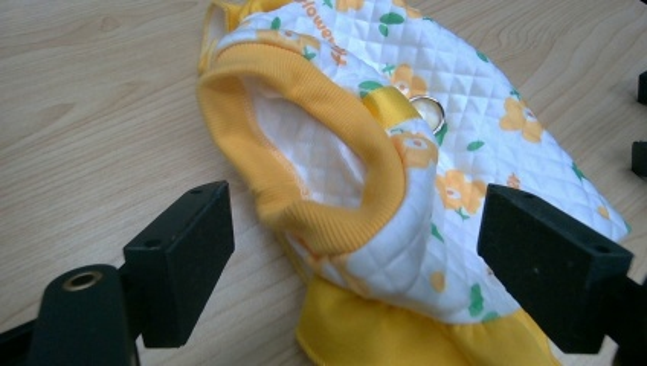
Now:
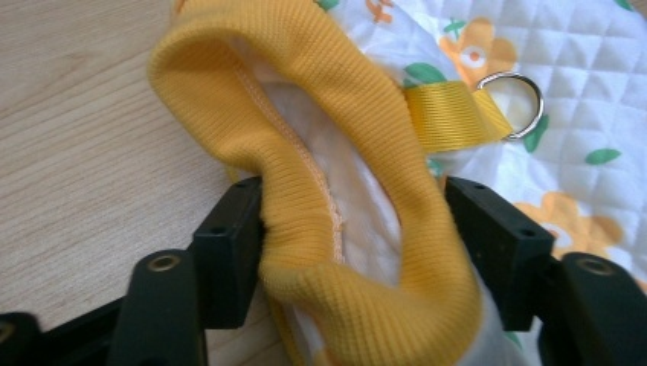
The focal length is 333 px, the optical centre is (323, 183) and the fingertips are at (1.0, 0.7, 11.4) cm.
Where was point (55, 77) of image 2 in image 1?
[118, 97]
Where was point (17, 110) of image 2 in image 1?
[94, 119]
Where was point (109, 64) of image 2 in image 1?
[155, 89]
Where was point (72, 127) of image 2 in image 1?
[133, 129]
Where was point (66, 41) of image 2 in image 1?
[124, 74]
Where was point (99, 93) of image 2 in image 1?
[150, 108]
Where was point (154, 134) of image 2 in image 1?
[190, 135]
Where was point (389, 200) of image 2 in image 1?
[359, 159]
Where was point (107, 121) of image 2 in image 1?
[157, 126]
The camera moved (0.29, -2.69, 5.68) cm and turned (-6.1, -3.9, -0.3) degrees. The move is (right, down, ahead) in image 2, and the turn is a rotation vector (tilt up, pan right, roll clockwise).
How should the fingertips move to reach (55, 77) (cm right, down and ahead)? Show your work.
In image 1: (118, 97)
Lens distortion: small
Corrected for the turn = (118, 97) rotated by (6.1, 3.9, 0.3) degrees = (142, 61)
Parallax in x = 142 − 55 = 87 px
Pixels from centre = 142 − 323 = -181 px
Depth = (focal length × move right − pixels from centre × move ahead) ÷ parallax = (333 × 0.29 − (-181) × 5.68) ÷ 87 = (96.57 − (-1028.08)) ÷ 87 = 1124.65 ÷ 87 = 12.9 cm
Right of the camera = (x − centre x) × depth ÷ focal length = (55 − 323) × 12.9 ÷ 333 = -10.4 cm
Down from the camera = (y − centre y) × depth ÷ focal length = (77 − 183) × 12.9 ÷ 333 = -4.1 cm
From the fingertips = (right, down, depth) − fingertips = (-10.4, -4.1, 12.9) − (1.0, 0.7, 11.4) = (-11.4, -4.8, 1.5) cm
Is that point where the fingertips would close? no
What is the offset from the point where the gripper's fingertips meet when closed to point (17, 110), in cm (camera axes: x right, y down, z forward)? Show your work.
In image 1: (94, 119)
Lens distortion: small
Corrected for the turn = (94, 119) rotated by (6.1, 3.9, 0.3) degrees = (121, 84)
Parallax in x = 121 − 17 = 104 px
Pixels from centre = 121 − 323 = -202 px
Depth = (focal length × move right − pixels from centre × move ahead) ÷ parallax = (333 × 0.29 − (-202) × 5.68) ÷ 104 = (96.57 − (-1147.36)) ÷ 104 = 1243.93 ÷ 104 = 12.0 cm
Right of the camera ≈ -11.2 cm
Down from the camera ≈ -2.7 cm
From the fingertips = (right, down, depth) − fingertips = (-11.2, -2.7, 12.0) − (1.0, 0.7, 11.4) = (-12.2, -3.4, 0.6) cm
Is that point where the fingertips would close? no
